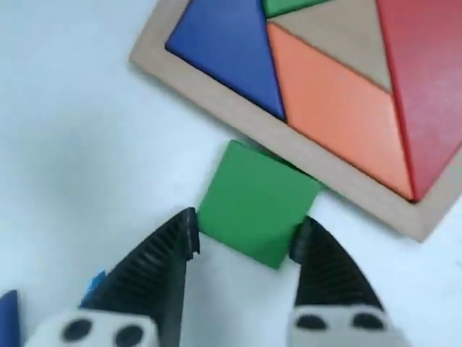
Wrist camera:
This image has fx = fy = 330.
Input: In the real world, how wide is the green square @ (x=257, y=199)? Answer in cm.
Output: Around 4 centimeters, I'd say.
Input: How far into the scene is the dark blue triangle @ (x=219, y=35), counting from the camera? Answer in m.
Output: It's 0.12 meters away.
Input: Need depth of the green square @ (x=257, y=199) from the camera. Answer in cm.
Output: It's about 12 centimeters away.
